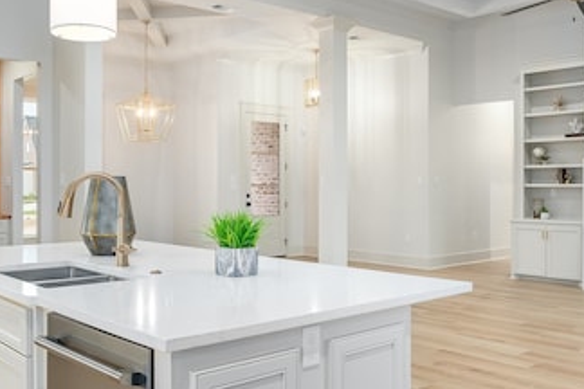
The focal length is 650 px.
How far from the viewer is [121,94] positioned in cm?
909

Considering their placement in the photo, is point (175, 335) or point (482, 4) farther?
point (482, 4)

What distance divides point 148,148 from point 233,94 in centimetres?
153

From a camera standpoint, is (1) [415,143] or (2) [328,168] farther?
(1) [415,143]

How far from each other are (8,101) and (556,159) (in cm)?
639

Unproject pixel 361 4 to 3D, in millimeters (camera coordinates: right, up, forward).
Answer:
(769, 2122, 7296)

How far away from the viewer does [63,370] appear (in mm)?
1759

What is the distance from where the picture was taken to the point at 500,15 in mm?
7585

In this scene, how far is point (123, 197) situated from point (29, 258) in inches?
20.0

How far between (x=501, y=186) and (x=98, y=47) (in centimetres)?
692

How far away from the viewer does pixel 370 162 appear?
9220 mm

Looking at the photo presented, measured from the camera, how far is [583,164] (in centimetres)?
750

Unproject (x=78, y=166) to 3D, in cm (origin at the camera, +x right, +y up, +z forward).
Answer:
(-178, 23, 535)

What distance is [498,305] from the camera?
6216 mm

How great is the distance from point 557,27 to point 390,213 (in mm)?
3095

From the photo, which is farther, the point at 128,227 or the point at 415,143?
the point at 415,143

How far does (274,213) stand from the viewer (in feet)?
31.9

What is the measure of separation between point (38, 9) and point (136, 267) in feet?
12.6

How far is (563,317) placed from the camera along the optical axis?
564 cm

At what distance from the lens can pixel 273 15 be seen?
22.0 feet

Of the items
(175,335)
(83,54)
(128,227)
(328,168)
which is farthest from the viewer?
(328,168)

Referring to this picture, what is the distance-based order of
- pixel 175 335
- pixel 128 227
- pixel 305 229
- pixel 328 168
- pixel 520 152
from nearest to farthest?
pixel 175 335
pixel 128 227
pixel 328 168
pixel 520 152
pixel 305 229

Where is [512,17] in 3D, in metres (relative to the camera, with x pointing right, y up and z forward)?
(2.73, 2.20, 8.16)
